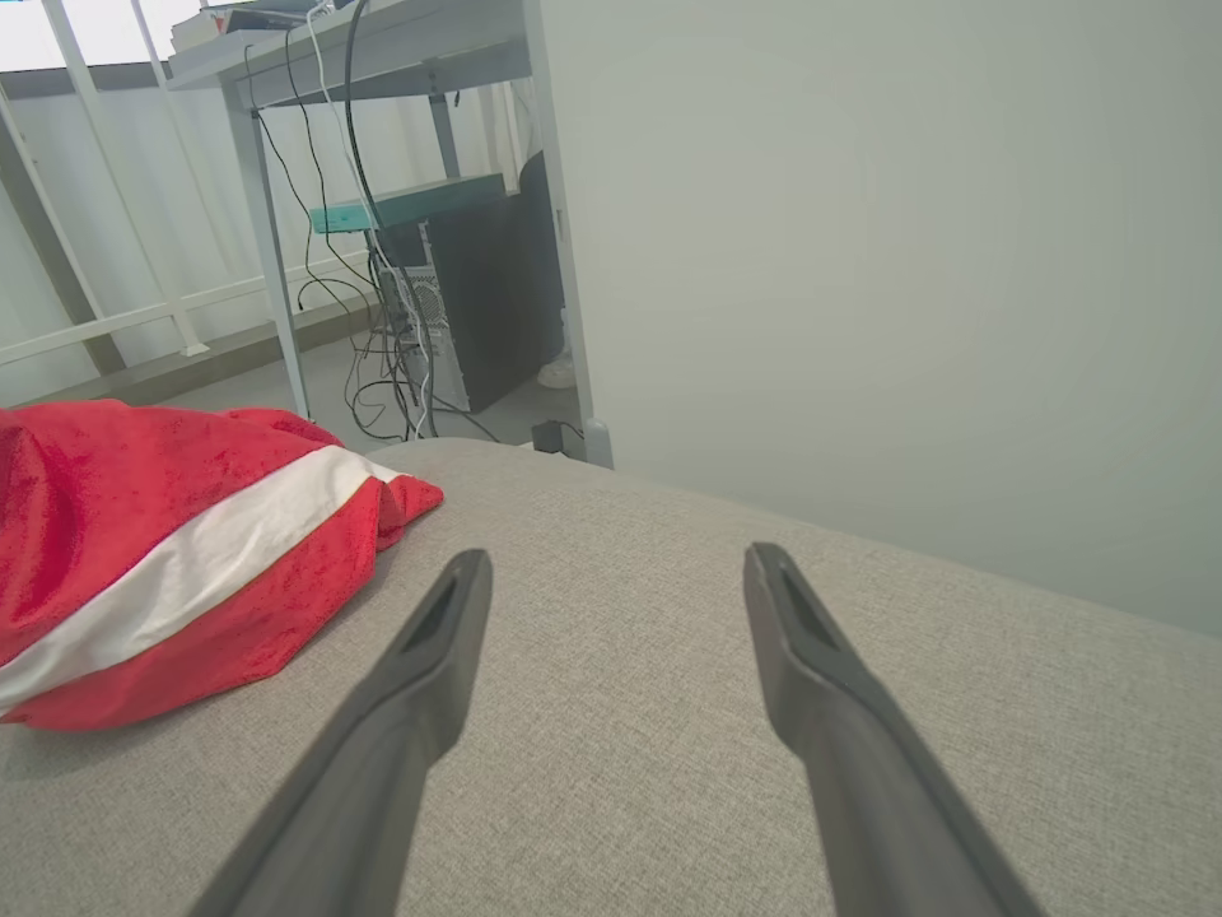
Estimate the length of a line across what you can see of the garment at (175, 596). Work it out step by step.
True size ≈ 15.2 cm
Endpoints: (175, 409), (175, 707)
Size in the image = 707 - 409 = 298 px
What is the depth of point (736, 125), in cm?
53.8
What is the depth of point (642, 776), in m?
0.236
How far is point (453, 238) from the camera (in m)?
1.154
